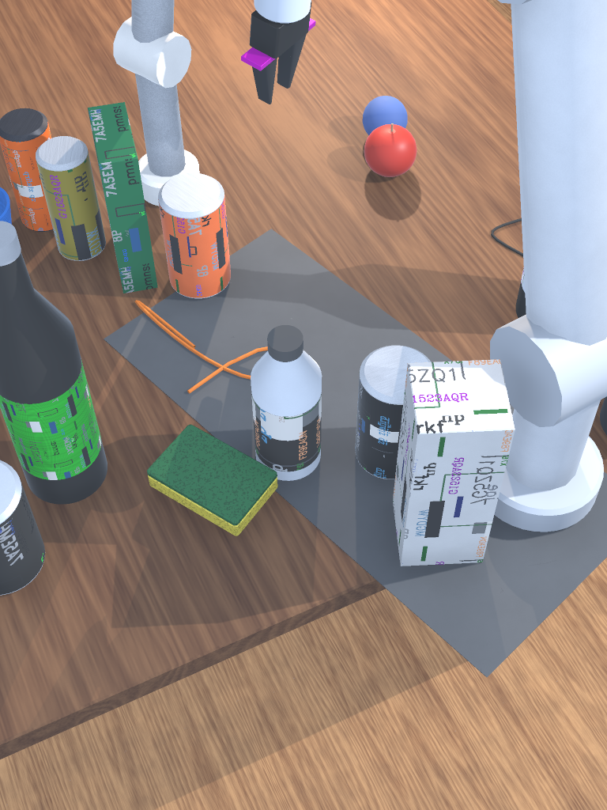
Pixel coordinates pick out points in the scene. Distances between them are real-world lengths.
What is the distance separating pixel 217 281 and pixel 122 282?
0.101m

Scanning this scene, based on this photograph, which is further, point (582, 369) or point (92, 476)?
point (92, 476)

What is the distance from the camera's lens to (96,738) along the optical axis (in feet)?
5.294

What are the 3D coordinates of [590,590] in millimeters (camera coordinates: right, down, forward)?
(456, 295, 1759)

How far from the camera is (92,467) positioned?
1001 mm

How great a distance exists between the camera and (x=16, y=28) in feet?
4.865

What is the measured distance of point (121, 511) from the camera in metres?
1.013

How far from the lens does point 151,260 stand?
1.153m

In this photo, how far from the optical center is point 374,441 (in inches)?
38.96

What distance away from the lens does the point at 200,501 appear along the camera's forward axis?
38.94 inches

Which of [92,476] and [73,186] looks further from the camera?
[73,186]

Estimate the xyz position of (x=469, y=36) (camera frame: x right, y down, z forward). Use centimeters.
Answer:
(22.0, -48.8, 146.6)

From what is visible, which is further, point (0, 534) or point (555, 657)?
point (555, 657)

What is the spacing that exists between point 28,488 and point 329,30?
78.6cm

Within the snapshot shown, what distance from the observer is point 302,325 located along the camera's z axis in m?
1.151

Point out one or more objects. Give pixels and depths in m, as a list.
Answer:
- bottle [287,406]: 0.942 m

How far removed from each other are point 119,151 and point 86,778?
94.5cm

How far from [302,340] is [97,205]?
0.372m
